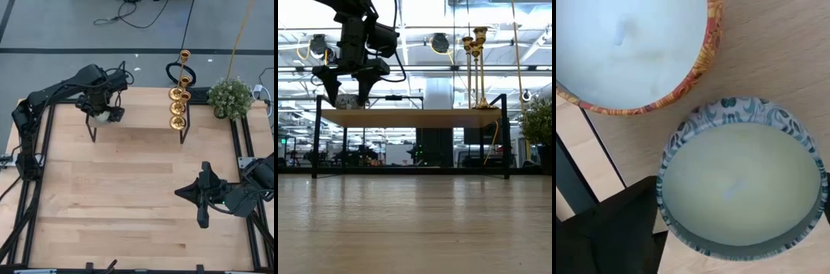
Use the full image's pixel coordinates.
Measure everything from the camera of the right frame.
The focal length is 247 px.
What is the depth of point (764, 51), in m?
0.10
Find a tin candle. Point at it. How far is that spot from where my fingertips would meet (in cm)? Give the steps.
Where the fingertips would meet: at (736, 182), depth ≈ 11.0 cm
Tin candle: at (741, 183), depth ≈ 9.7 cm
Forward = object depth - fingertip depth = 9.7 - 11.0 = -1.3 cm
Right of the fingertips ≈ 0.1 cm
Down from the fingertips ≈ -0.2 cm
Straight-line distance = √(forward² + right² + down²) = √((-1.3)² + 0.1² + (-0.2)²) = 1.3 cm
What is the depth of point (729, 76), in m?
0.10
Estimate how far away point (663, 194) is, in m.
0.10
